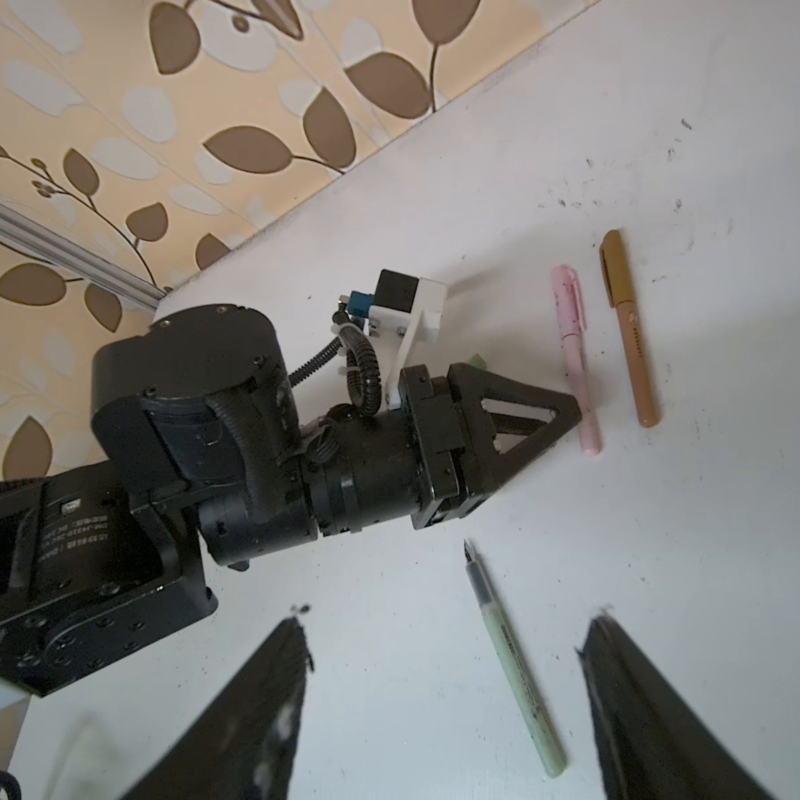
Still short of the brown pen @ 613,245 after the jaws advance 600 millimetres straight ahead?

no

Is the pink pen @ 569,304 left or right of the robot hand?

right

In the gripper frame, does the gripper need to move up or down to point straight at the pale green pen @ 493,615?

down

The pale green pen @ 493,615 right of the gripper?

yes

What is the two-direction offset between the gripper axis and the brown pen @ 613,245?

right: 122 millimetres, up: 30 millimetres

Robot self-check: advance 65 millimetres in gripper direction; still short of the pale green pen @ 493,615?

yes

